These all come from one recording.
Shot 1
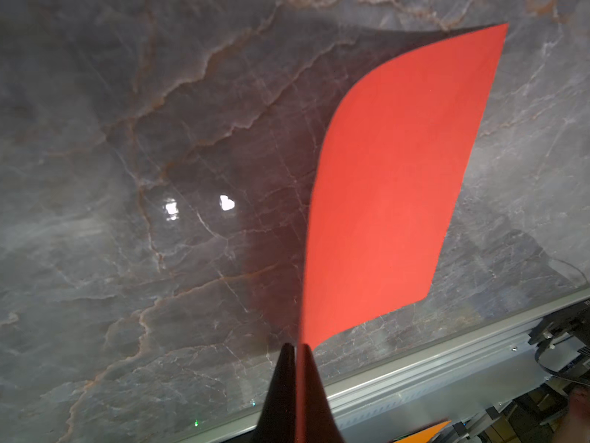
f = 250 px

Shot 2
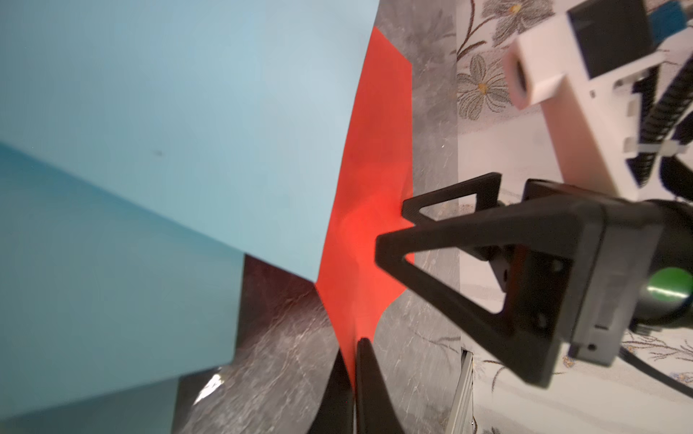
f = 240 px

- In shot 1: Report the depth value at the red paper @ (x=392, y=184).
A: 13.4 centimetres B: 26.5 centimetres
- A
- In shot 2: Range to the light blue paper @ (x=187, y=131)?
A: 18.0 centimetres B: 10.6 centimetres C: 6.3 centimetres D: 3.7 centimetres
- C
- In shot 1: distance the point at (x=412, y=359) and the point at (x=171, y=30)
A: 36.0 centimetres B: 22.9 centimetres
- A
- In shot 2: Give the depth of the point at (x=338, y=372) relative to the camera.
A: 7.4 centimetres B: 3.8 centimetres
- A
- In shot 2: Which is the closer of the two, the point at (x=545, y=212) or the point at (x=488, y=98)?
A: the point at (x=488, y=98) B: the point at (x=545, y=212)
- B
